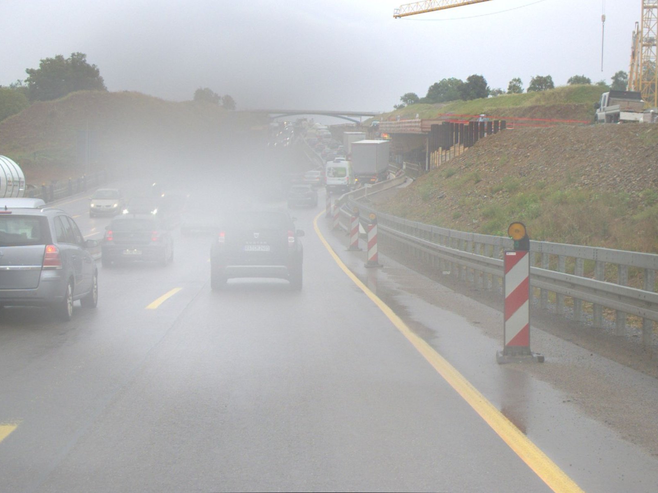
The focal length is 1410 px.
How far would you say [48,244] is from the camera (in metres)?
18.9

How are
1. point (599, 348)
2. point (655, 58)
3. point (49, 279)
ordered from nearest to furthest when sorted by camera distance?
point (655, 58), point (599, 348), point (49, 279)

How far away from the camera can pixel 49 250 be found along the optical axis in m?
18.8

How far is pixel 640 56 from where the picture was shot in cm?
1470

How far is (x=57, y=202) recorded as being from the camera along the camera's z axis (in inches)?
743

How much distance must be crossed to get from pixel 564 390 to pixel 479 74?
3914mm

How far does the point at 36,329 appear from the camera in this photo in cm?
1877

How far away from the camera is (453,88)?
597 inches

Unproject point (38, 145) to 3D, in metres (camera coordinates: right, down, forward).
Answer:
(-3.88, -1.34, 18.80)

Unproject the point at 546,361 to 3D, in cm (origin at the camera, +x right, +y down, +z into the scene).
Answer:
(231, 121, 1495)

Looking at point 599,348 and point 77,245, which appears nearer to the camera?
point 599,348

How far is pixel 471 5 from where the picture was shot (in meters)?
14.7

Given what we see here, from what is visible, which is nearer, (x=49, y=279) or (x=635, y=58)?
(x=635, y=58)

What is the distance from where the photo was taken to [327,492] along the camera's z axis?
7.97 metres

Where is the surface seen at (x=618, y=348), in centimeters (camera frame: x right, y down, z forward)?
(304, 106, 1481)

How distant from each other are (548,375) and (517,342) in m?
0.47

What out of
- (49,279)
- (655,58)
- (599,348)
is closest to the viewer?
(655,58)

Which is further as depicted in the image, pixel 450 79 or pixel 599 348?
pixel 599 348

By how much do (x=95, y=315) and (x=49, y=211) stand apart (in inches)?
59.5

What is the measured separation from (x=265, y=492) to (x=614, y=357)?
317 inches

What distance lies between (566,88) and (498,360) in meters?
2.96

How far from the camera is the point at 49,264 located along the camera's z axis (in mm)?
18658

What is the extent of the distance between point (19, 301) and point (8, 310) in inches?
8.7
